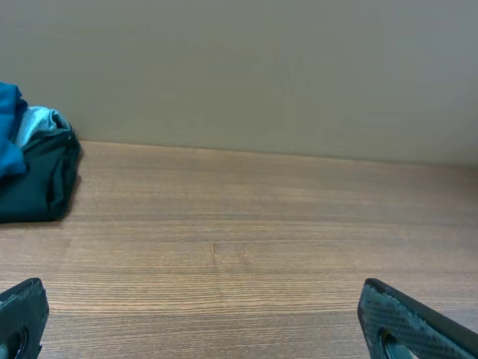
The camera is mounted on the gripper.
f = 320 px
Q: How far left or right of the fingertips is the black garment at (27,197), in centimetres? Roughly is fine. Leave out the unit. Use signs: + is left.
A: 20
Q: Would the black garment remain out ahead of the end effector after it moves 41 centimetres forward? Yes or no?
A: no
